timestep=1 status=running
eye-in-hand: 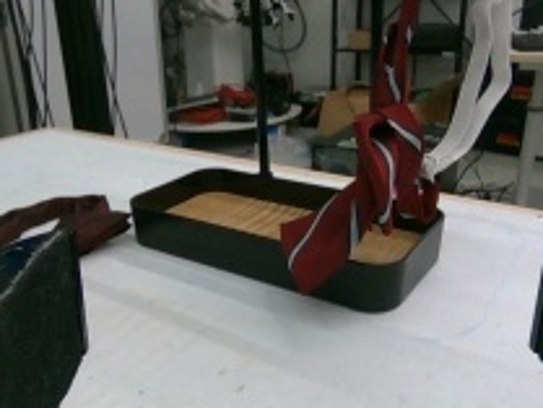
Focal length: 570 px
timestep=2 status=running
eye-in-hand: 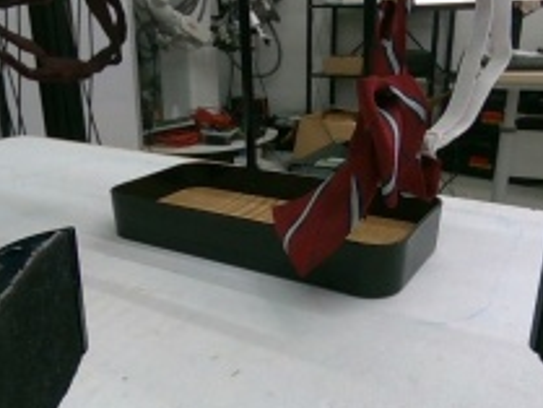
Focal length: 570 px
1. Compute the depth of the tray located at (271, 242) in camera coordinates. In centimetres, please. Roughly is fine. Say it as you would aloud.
Thirty-one centimetres
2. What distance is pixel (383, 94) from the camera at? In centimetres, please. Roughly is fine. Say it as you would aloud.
Twenty-six centimetres
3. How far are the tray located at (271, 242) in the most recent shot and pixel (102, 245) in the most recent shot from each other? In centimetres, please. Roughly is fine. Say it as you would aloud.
Twelve centimetres
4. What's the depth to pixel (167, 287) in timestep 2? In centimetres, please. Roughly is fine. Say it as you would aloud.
Thirty centimetres
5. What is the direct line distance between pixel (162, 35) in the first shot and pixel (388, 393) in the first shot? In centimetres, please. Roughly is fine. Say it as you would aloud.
Two hundred ninety-one centimetres
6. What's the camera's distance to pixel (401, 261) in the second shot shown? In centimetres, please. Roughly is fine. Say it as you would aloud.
Twenty-eight centimetres
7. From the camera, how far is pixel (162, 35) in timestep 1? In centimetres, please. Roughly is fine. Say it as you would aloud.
Two hundred ninety-two centimetres
